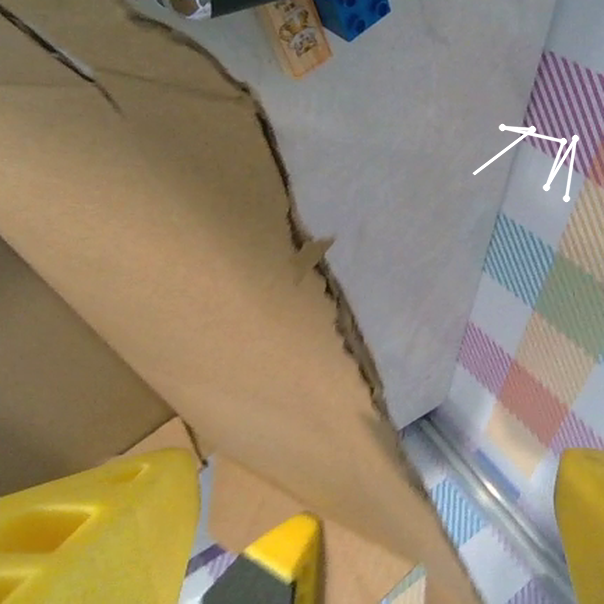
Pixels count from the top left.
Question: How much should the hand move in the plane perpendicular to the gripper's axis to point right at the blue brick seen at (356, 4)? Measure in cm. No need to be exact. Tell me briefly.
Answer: 1 centimeter left and 7 centimeters up should do it.

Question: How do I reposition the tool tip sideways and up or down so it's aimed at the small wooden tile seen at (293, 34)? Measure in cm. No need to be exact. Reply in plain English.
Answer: 4 centimeters left and 6 centimeters up in the end effector's frame.

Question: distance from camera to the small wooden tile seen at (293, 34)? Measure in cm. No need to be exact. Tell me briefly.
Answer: That's 31 centimeters.

